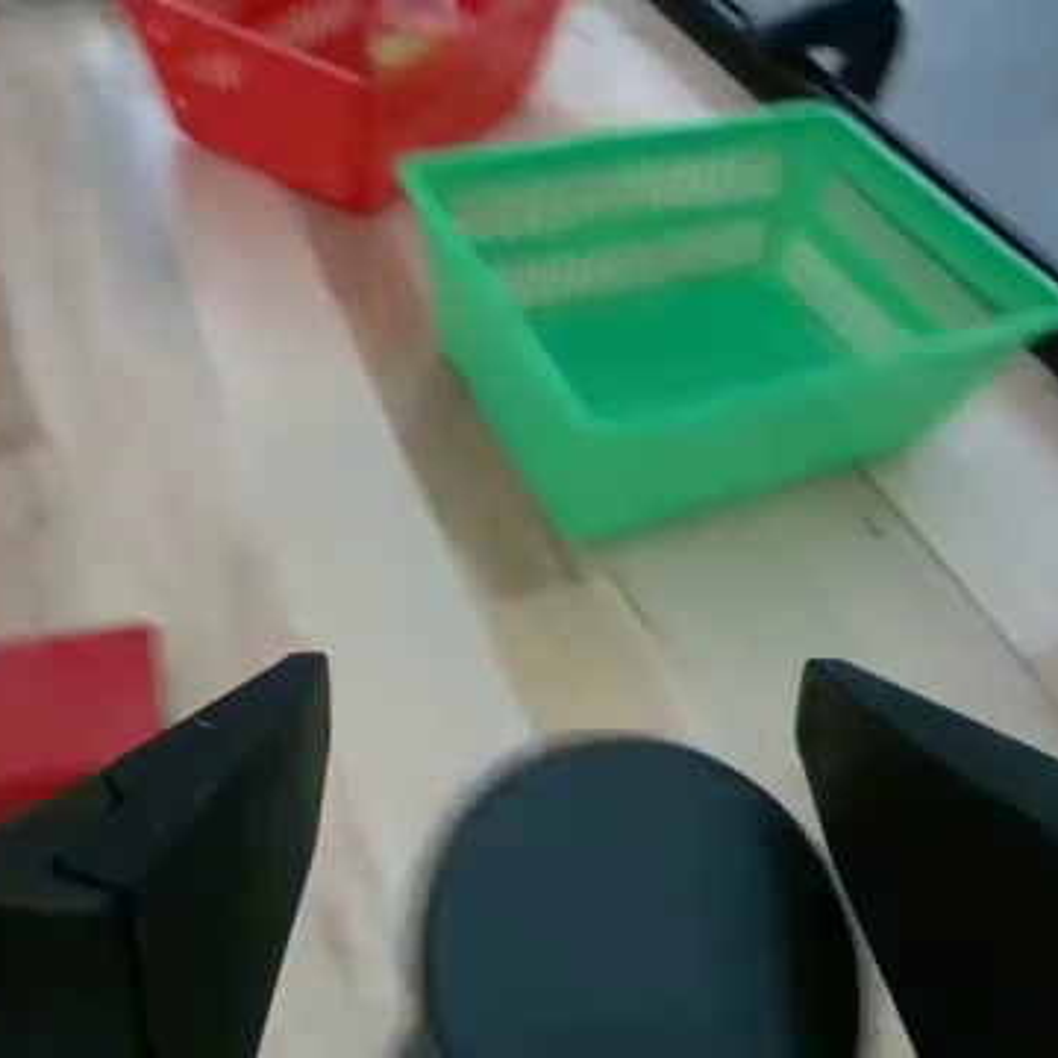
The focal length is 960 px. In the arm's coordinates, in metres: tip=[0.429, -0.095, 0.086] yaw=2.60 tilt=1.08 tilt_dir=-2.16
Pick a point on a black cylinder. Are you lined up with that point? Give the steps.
Black cylinder: pixel (630, 900)
Going straight down, the gripper lands at: (480, 971)
Error right in the image ≈ 0.003 m
Error up in the image ≈ -0.025 m, ignoring height (the point only appears above the landing spot because of the viewpoint)
Image right, in the arm's axes = (cos(yaw), sin(yaw)) = (cos(2.60), sin(2.60)) = (-0.857, 0.516)
Image up, in the arm's axes = (-sin(yaw), cos(yaw)) = (-0.516, -0.857)
Move = error right × image right + error up × image up = 0.003 × (-0.857, 0.516) + (-0.025) × (-0.516, -0.857) = (0.010, 0.023) m
Goal = tip + move = (0.429, -0.095) + (0.010, 0.023) = (0.439, -0.072) m
Distance to move = √(0.010² + 0.023²) = 0.025 m
Lined up (within 0.02 m)? 0.025 ≥ 0.02, so no
